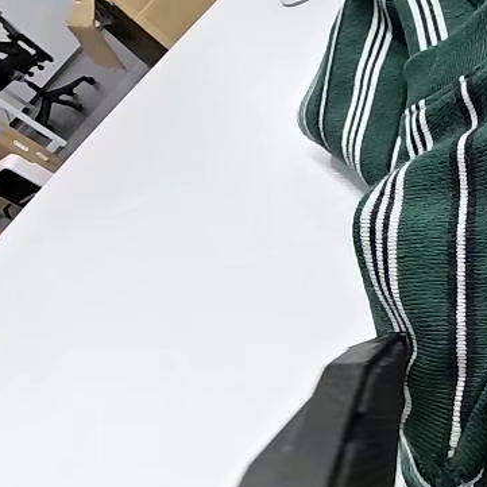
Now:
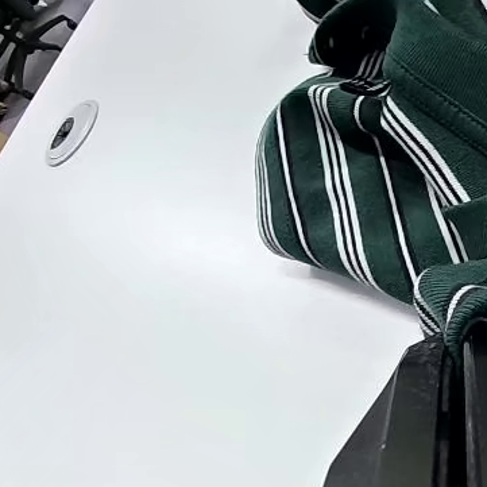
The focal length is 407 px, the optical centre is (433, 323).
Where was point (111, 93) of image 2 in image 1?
out of view
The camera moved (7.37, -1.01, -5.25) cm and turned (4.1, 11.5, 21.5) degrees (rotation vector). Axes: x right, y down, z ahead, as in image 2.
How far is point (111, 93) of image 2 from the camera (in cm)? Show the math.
Same point in image 1: out of view, so can't triangulate
Depth by eye ~ 34.1 cm
